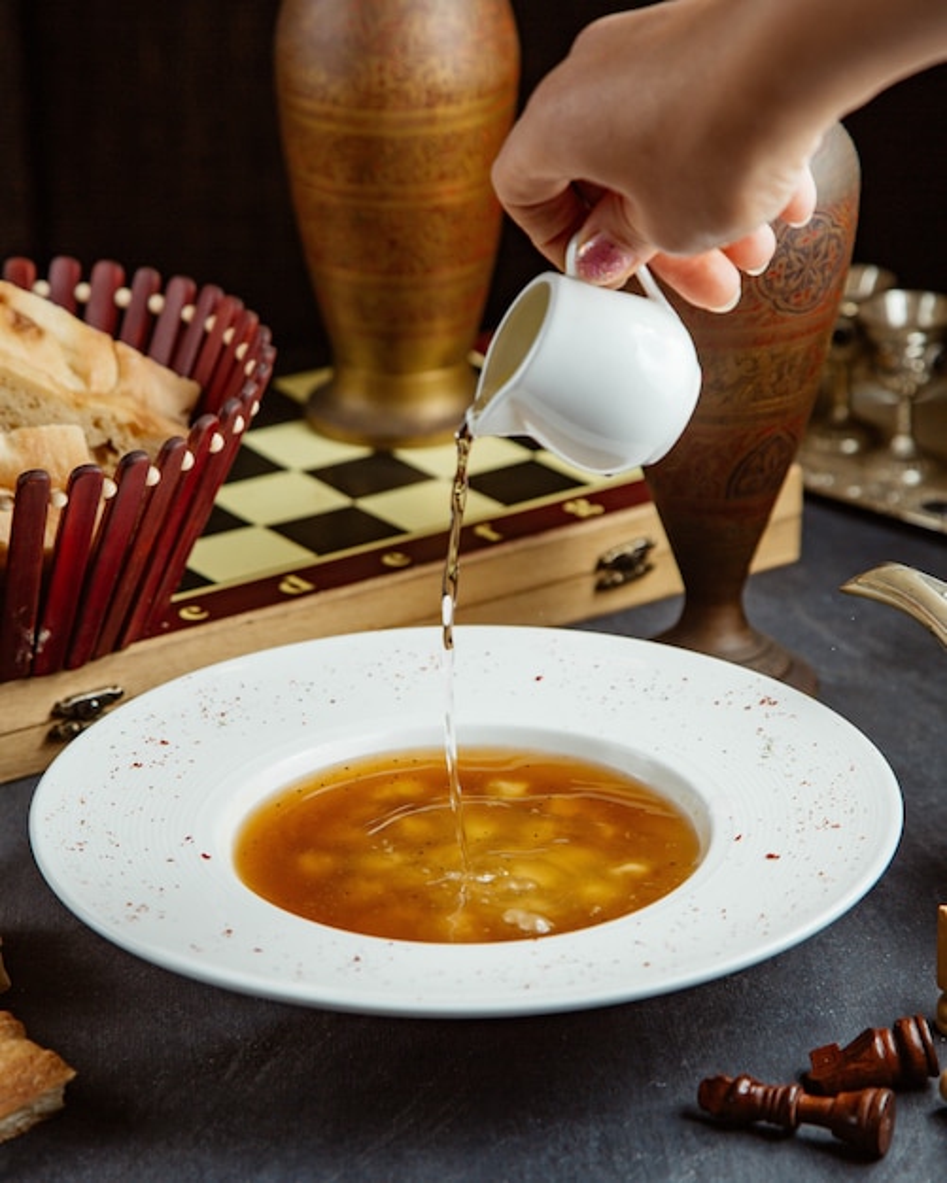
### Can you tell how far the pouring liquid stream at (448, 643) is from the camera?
Approximately 101.5cm.

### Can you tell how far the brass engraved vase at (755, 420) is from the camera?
Approximately 108.4cm.

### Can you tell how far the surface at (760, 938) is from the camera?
Approximately 85.5cm.

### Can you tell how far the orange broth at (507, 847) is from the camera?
Approximately 94.2cm.

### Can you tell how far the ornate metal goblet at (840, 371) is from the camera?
Approximately 137.8cm.

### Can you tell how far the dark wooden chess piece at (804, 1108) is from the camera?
Approximately 85.7cm.

